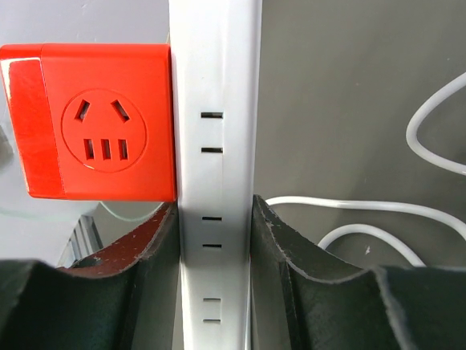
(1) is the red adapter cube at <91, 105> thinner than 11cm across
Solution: yes
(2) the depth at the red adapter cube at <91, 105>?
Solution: Roughly 11.2cm from the viewpoint.
